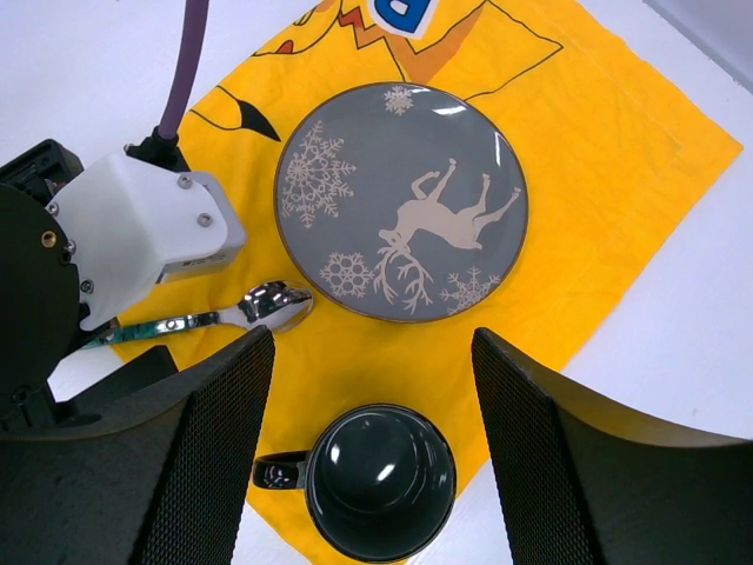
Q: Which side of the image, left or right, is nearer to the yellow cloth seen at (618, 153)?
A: right
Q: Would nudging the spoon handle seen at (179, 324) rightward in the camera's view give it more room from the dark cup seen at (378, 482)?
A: no
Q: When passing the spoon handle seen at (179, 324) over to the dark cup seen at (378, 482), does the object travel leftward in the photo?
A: no
